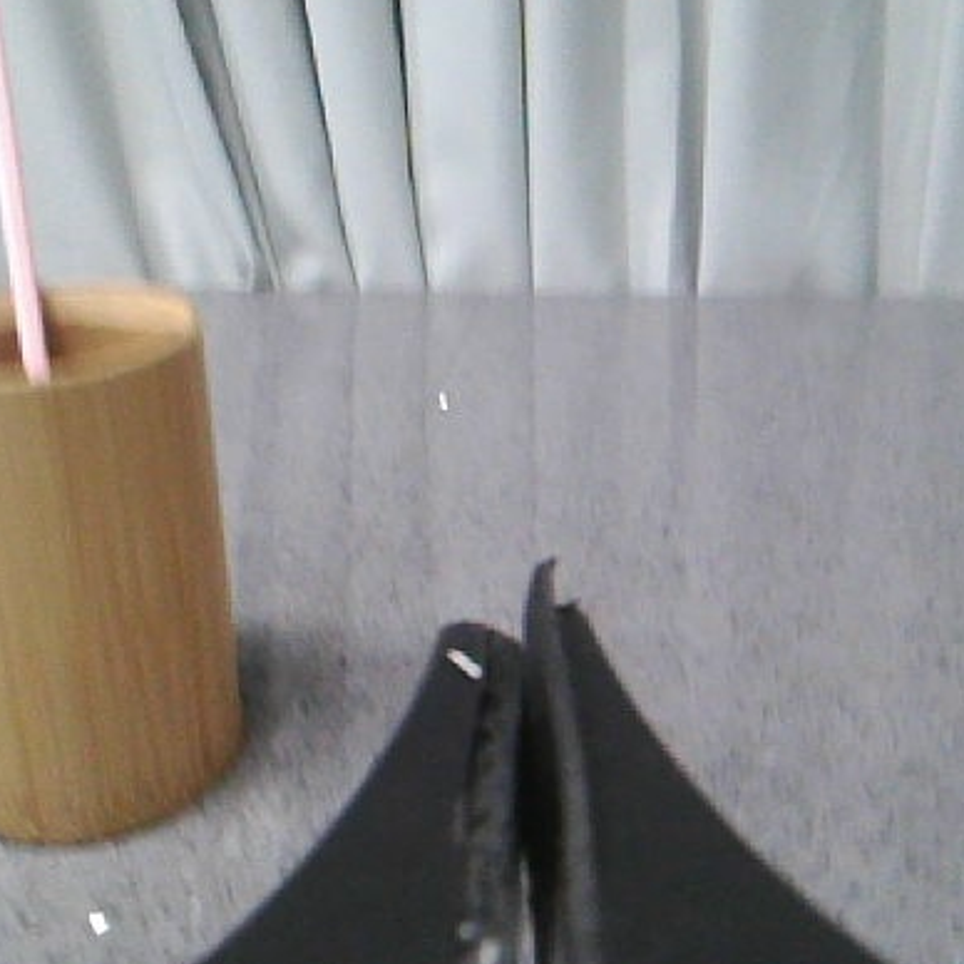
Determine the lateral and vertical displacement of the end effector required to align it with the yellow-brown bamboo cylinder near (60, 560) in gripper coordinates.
The sideways and vertical offset from the gripper's axis to the yellow-brown bamboo cylinder near (60, 560) is 11.0 cm to the left and 7.7 cm down.
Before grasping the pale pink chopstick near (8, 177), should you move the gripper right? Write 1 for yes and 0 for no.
0
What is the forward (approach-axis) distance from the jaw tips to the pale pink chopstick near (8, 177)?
25.1 cm along the approach axis.
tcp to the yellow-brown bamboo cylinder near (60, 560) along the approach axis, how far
Around 16.8 cm forward.
